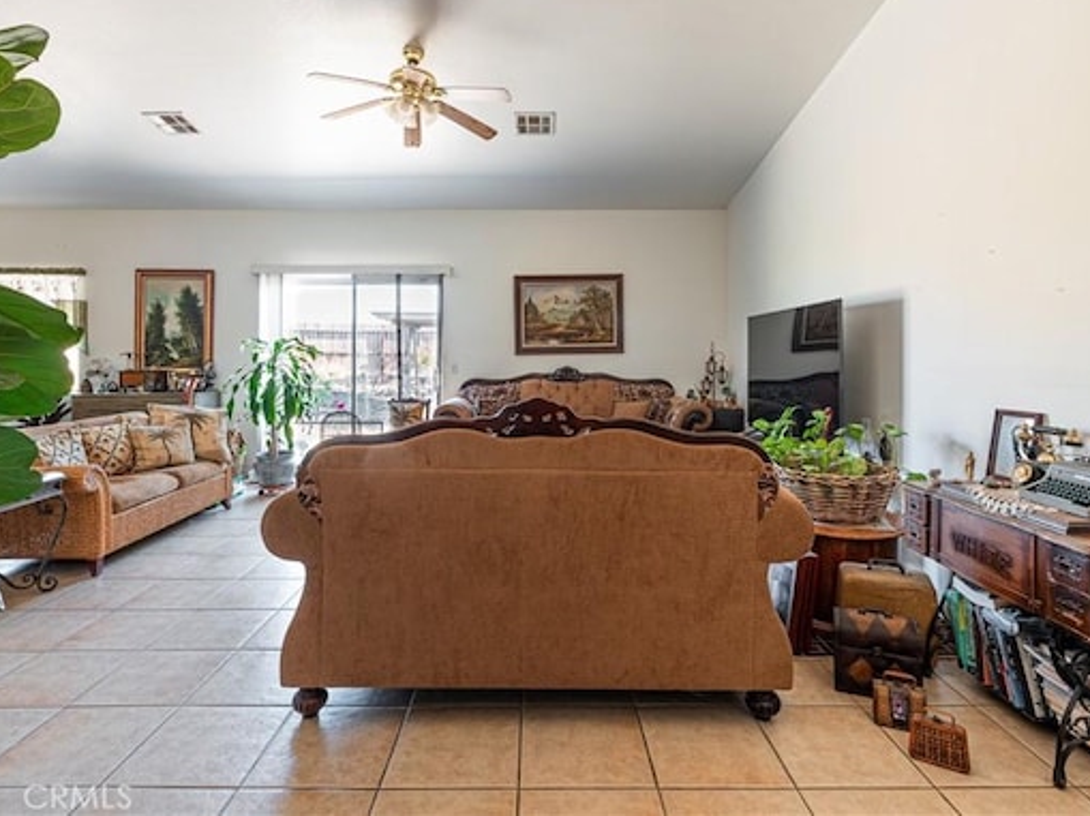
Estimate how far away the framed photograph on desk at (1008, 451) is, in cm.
227.0
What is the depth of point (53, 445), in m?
3.684
